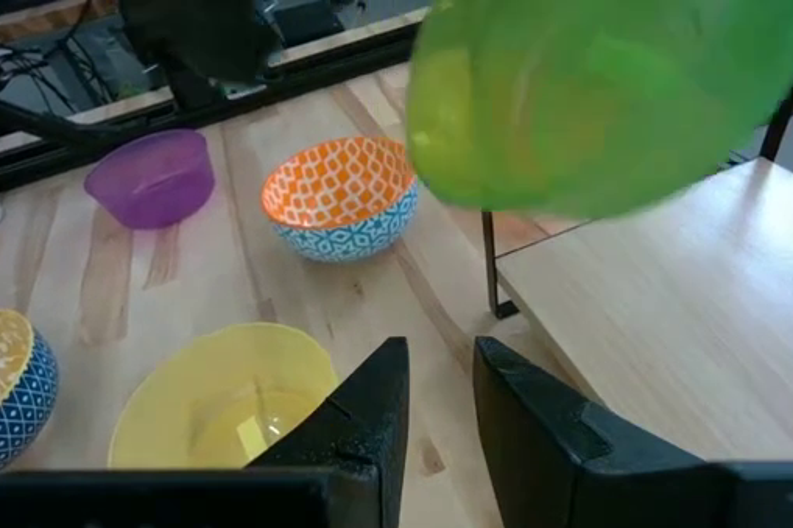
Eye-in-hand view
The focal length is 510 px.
teleop check: sideways distance from claw to the purple bowl near (153, 192)?
Answer: 23.5 centimeters left
Along the approach direction, how far is the purple bowl near (153, 192) past the fingertips?
Answer: 36.3 centimeters
Is the orange bowl near (345, 178) beyond where the jaws end up after a 70 centimeters advance along their pointing direction?
Answer: no
